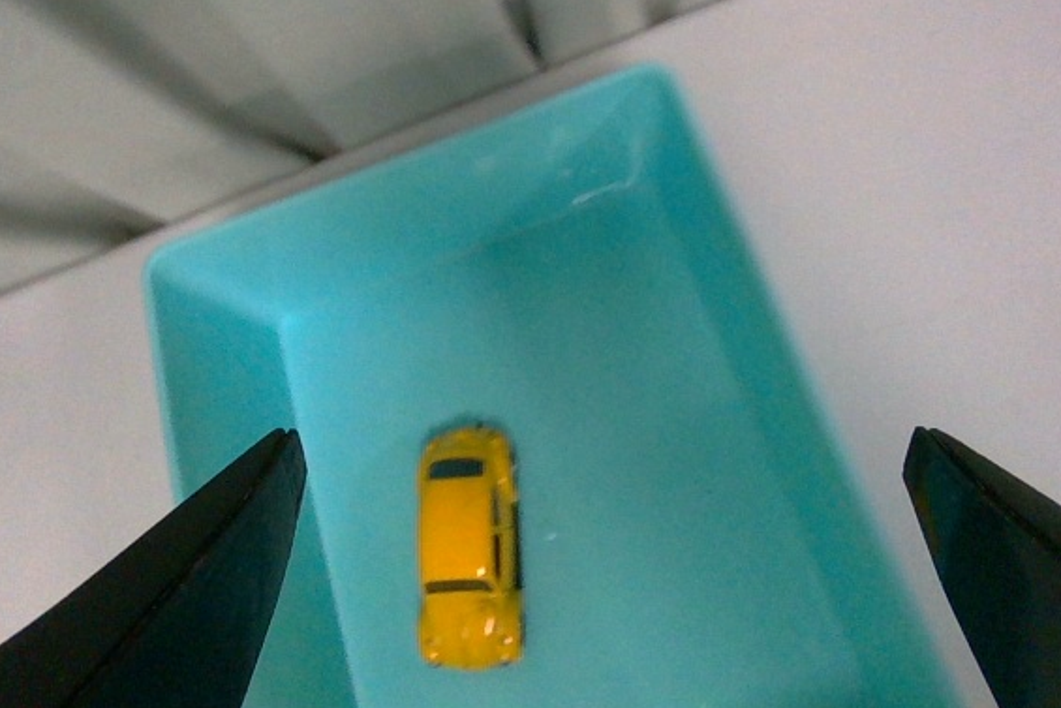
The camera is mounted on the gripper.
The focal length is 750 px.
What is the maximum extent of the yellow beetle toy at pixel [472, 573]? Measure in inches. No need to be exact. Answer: 4 inches
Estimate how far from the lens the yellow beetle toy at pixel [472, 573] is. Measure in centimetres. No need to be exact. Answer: 32 centimetres
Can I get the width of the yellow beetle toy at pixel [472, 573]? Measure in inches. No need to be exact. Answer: 2 inches
